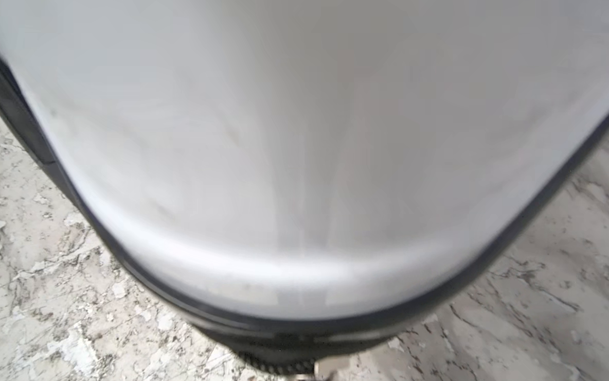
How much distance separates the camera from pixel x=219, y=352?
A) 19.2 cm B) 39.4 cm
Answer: A) 19.2 cm
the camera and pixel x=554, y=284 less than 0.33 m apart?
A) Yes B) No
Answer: A) Yes
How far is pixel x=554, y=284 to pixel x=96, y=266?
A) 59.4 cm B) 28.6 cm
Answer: B) 28.6 cm
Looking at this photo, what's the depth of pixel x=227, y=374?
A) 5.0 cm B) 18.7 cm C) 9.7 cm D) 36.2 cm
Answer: B) 18.7 cm
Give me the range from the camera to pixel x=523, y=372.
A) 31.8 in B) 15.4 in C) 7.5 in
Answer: C) 7.5 in
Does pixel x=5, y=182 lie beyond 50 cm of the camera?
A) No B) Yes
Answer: A) No
